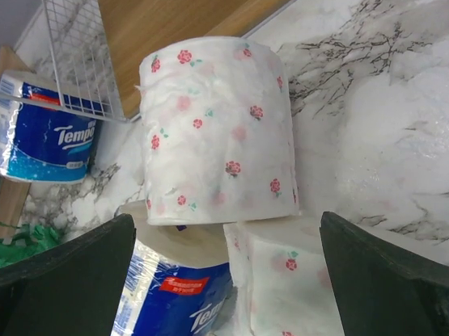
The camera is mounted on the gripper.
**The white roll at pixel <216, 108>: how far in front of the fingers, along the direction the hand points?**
Around 7.5 centimetres forward.

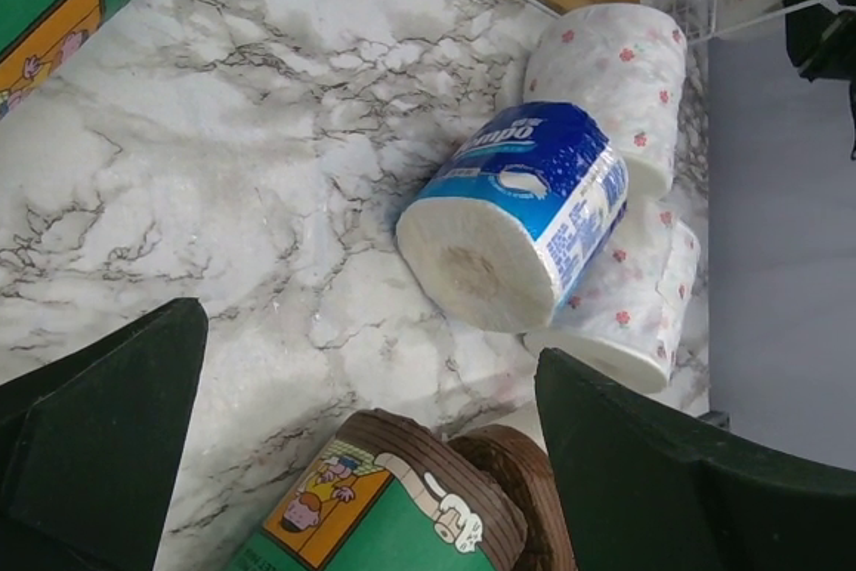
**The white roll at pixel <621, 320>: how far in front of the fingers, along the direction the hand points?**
Around 15.7 centimetres forward.

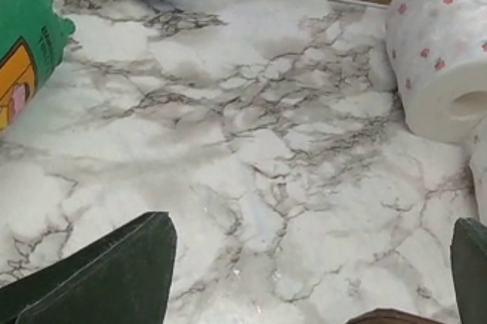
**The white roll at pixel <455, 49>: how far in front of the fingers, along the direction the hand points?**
Around 28.0 centimetres forward.

